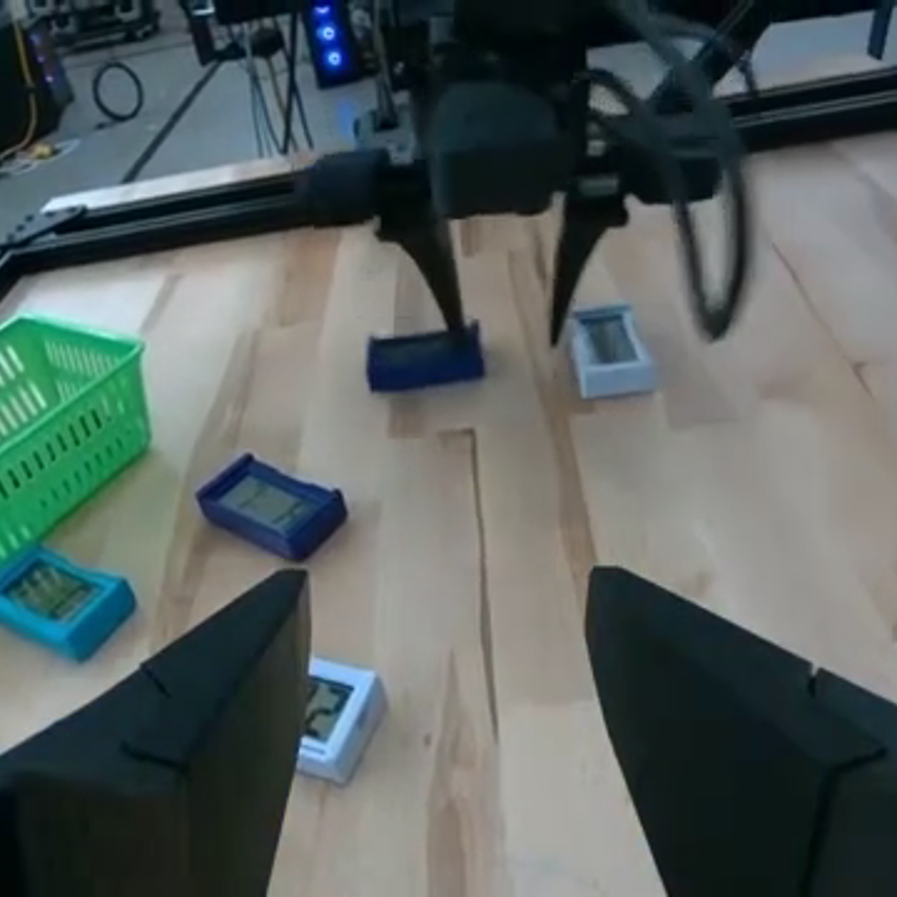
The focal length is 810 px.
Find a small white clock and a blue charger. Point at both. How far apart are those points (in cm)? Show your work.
Small white clock: at (350, 696), depth ≈ 26.8 cm
Blue charger: at (66, 606), depth ≈ 33.2 cm
Gap in the image plane ≈ 12.1 cm
Depth gap = 33.2 - 26.8 = 6.4 cm
Total distance = √(gap in the image plane² + depth gap²) = √(12.1² + 6.4²) = 13.7 cm
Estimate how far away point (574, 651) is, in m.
0.28
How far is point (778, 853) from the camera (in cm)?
6.5
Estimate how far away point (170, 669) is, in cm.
7.4
